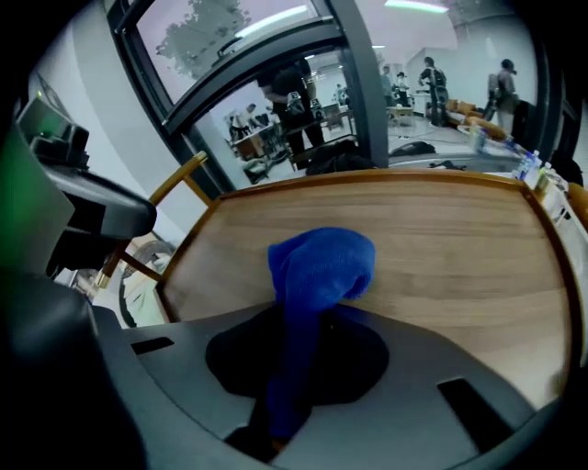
pixel (386, 266) camera range - 10.6 centimetres
deeper object, pixel (209, 234) vs the blue cloth @ (322, 265) - Pixel (209, 234)
the blue cloth @ (322, 265) to pixel (209, 234) dist - 27.6 centimetres
depth order pixel (384, 247) vs pixel (193, 185) - farther - Pixel (193, 185)
pixel (388, 307) camera range - 8.7 centimetres
